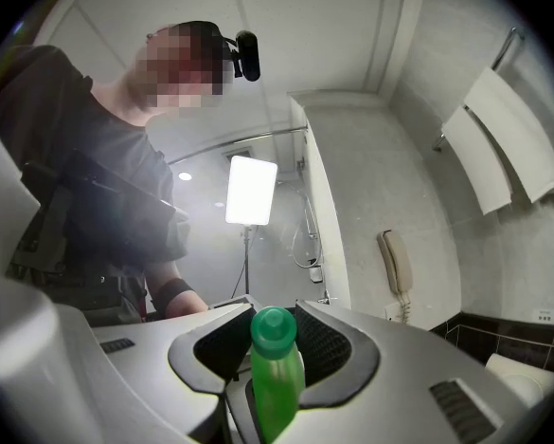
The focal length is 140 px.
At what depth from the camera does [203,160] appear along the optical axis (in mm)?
1112

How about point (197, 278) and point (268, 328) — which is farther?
point (197, 278)

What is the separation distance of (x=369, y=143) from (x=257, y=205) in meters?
0.702

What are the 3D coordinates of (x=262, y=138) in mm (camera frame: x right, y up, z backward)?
(-104, 613, -972)

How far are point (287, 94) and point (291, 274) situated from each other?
122.8 cm

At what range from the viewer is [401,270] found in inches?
14.07

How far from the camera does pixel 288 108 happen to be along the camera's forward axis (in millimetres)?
752

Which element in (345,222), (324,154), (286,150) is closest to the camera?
(345,222)

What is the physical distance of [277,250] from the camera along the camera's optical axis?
45.34 inches

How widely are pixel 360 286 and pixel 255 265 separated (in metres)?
0.892

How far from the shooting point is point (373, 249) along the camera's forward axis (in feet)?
1.460

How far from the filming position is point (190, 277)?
1.234m

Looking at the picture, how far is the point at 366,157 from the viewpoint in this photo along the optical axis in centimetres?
55.4

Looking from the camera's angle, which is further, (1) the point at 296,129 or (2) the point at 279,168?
(2) the point at 279,168

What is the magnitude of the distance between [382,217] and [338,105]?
69.3cm

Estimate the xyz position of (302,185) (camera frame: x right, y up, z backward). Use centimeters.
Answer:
(21.4, 30.6, -116.7)

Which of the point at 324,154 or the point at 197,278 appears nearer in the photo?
the point at 324,154

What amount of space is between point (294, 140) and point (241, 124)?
397 millimetres

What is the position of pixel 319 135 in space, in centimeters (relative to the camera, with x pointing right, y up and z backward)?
(20.6, 42.1, -62.1)

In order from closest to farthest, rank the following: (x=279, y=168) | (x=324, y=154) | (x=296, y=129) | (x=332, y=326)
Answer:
(x=332, y=326) → (x=324, y=154) → (x=296, y=129) → (x=279, y=168)

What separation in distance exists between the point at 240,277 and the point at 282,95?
134.0 cm

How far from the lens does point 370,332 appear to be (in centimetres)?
4.7

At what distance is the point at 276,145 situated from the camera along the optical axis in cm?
106.2
